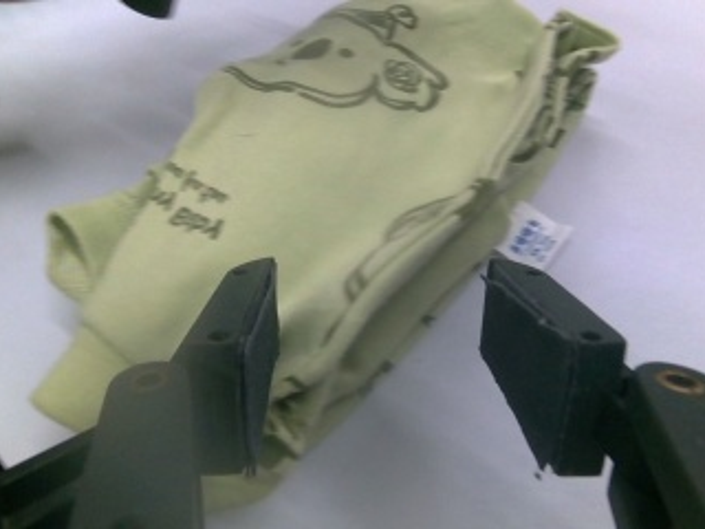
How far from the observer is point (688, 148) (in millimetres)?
214

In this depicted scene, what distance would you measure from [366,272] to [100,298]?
77 millimetres

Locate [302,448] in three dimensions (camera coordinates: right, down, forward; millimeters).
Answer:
(-14, 52, 134)

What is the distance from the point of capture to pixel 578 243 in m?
0.18

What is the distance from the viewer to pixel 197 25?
283mm

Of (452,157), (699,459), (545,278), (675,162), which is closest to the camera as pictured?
(699,459)

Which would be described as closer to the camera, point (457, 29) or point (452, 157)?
point (452, 157)

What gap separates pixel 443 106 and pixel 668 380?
119 millimetres

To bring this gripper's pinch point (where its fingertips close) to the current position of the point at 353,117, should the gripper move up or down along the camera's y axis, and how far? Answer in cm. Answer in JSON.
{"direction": "up", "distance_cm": 5.4}

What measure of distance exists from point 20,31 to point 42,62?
4.3 centimetres

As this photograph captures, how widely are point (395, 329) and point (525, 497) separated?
0.06 meters

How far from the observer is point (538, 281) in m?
0.09

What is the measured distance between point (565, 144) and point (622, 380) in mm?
167

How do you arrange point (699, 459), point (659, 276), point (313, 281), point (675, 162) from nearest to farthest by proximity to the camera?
point (699, 459) → point (313, 281) → point (659, 276) → point (675, 162)

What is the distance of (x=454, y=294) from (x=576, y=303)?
0.09 meters

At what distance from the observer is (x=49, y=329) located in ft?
0.54

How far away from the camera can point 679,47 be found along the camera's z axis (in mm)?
259

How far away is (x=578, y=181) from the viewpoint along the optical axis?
0.659 ft

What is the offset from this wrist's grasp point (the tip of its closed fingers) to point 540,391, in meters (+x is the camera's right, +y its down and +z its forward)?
(0.025, 0.015, -0.034)

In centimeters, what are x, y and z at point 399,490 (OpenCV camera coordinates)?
(1.3, 6.3, 13.5)

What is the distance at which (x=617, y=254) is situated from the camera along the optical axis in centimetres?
17.9

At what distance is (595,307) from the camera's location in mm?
167

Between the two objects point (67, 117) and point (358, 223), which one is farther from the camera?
point (67, 117)

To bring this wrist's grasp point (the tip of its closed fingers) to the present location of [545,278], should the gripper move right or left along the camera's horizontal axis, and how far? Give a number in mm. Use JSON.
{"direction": "right", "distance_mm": 31}

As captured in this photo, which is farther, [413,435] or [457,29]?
[457,29]

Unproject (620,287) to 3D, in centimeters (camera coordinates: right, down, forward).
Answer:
(9.4, 0.8, 17.1)

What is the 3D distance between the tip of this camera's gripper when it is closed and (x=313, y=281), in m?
0.02
